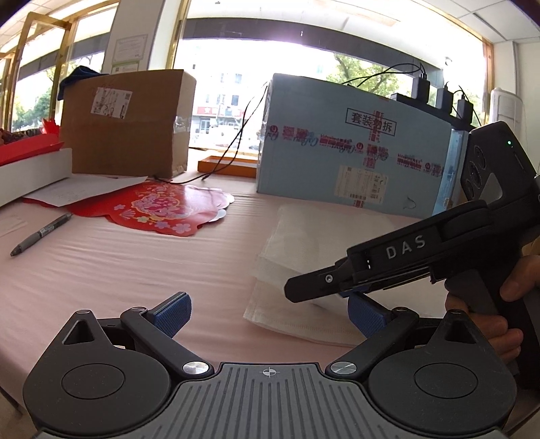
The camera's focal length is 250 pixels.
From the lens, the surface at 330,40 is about 93.5in away.
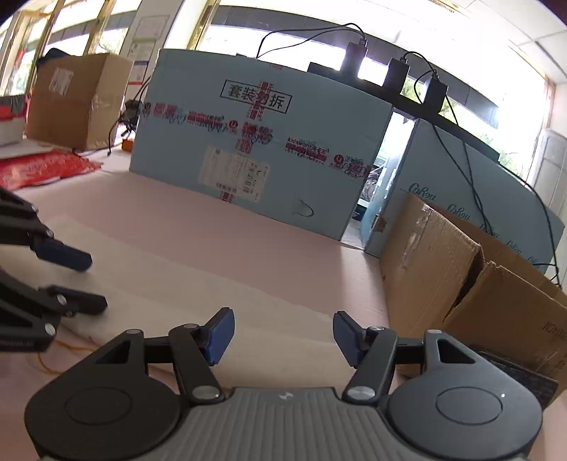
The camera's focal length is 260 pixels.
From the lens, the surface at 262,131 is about 17.1in away.
